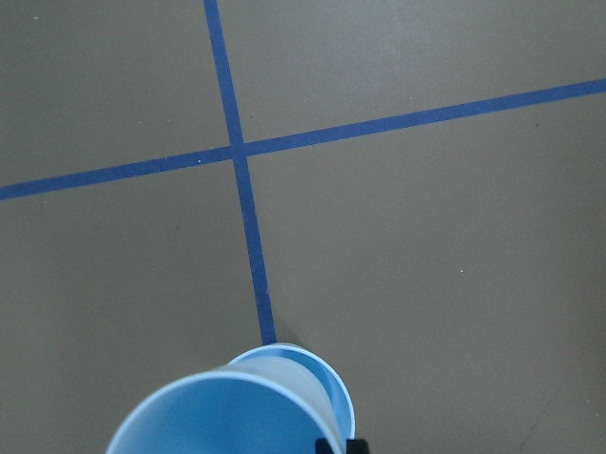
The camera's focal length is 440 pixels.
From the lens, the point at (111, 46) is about 32 centimetres away.
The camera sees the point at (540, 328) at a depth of 32 centimetres.
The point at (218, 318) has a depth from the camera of 31 centimetres.
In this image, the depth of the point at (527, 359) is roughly 32 centimetres.
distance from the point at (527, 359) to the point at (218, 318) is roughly 22 centimetres
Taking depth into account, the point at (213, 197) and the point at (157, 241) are 5 centimetres apart.
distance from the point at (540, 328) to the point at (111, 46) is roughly 37 centimetres
